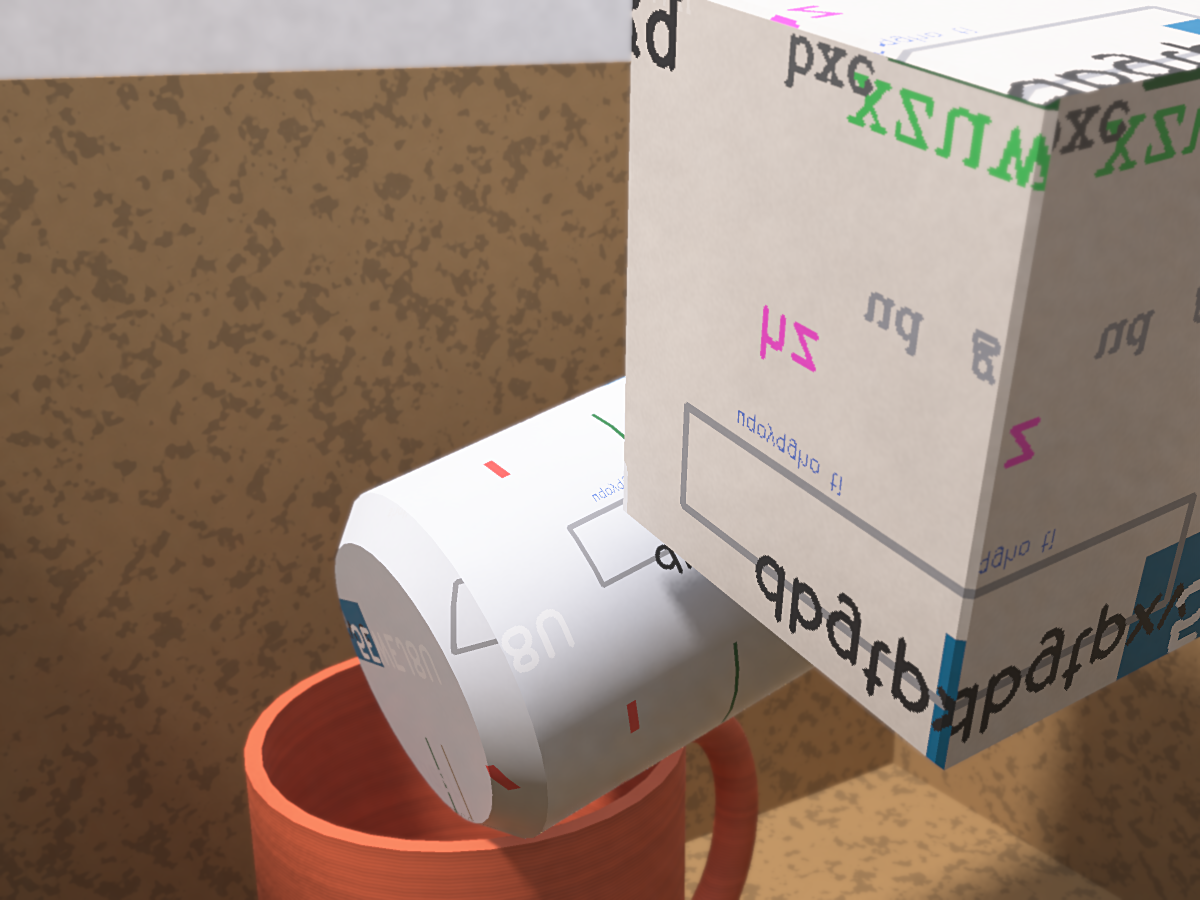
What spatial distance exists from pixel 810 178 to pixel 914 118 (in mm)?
17

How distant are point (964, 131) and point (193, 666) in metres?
0.23

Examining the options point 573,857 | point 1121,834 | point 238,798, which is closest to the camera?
point 573,857

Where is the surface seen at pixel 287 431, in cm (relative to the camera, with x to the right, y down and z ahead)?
(-6.8, -0.4, 30.4)

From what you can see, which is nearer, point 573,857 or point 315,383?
point 573,857

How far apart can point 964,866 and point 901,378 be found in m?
0.28

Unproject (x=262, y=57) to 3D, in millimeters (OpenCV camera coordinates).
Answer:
(-582, -677, 2401)

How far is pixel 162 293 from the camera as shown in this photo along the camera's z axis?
0.926ft

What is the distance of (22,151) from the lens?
10.31 inches

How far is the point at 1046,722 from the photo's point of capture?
1.260 ft

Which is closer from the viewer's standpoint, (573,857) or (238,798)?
(573,857)

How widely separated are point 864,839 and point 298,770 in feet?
0.62

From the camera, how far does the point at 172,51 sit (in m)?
2.42

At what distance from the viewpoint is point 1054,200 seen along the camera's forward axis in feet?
0.40

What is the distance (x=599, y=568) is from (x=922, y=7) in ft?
0.31

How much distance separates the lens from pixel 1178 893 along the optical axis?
0.36m

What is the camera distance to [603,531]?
208 mm

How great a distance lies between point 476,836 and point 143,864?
0.245 ft

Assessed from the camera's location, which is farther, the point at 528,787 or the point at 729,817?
the point at 729,817

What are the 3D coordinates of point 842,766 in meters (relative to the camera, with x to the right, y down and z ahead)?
(0.075, 0.098, 0.429)

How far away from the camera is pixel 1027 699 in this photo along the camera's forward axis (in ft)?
0.52

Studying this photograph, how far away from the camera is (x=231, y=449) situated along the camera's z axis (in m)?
0.30

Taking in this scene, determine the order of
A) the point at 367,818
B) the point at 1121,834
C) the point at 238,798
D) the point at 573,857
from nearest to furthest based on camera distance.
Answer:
the point at 573,857 < the point at 367,818 < the point at 238,798 < the point at 1121,834
